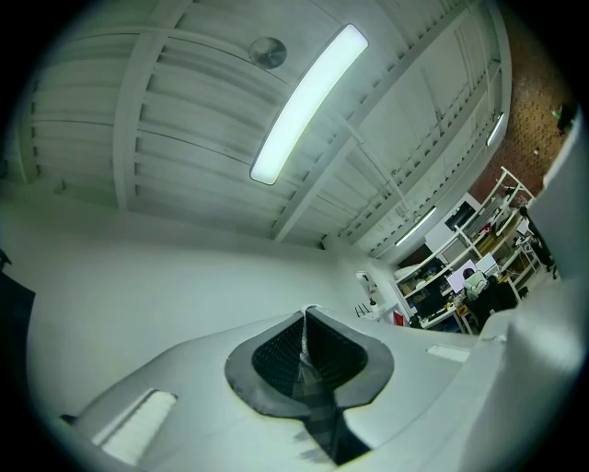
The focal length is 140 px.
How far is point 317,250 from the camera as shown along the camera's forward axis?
83.07 inches

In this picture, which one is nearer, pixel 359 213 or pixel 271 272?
pixel 271 272

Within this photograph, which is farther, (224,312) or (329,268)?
(329,268)

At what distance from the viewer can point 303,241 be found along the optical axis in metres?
2.085

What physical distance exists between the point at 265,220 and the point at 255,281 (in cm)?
77.3

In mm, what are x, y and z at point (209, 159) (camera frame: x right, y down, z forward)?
(-728, -656, 958)

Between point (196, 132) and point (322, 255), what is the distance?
81.40 inches

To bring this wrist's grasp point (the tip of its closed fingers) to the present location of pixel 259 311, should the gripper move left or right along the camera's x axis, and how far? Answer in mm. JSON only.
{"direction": "left", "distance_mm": 300}

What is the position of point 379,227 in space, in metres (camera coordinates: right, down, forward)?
(1.750, -0.214, 2.662)

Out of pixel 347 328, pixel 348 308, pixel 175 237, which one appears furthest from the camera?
pixel 348 308

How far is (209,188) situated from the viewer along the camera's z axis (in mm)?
1144

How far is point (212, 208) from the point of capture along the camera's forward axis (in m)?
1.301

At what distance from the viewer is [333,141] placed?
1.138 m

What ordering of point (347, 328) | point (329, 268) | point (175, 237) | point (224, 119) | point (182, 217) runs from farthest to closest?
point (329, 268), point (182, 217), point (175, 237), point (224, 119), point (347, 328)

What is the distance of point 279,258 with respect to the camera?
154.6 cm

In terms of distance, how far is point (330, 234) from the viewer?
2279 millimetres

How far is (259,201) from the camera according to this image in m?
1.437

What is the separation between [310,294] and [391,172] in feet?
6.416

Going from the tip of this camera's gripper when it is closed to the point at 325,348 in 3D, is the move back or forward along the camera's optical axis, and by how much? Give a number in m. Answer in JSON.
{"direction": "back", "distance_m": 0.034}

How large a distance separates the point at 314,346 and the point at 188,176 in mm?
1462

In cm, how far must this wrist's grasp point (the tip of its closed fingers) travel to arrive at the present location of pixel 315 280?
160.0

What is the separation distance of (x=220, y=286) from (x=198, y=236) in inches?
20.67

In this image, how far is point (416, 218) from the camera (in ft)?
7.289

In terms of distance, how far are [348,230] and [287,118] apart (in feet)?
6.822

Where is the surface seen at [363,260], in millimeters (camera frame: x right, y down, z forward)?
(1179, 409, 2302)

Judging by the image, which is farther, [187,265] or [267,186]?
[267,186]

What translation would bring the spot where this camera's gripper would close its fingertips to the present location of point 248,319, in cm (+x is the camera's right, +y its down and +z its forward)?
(-36.9, 55.9, 80.6)
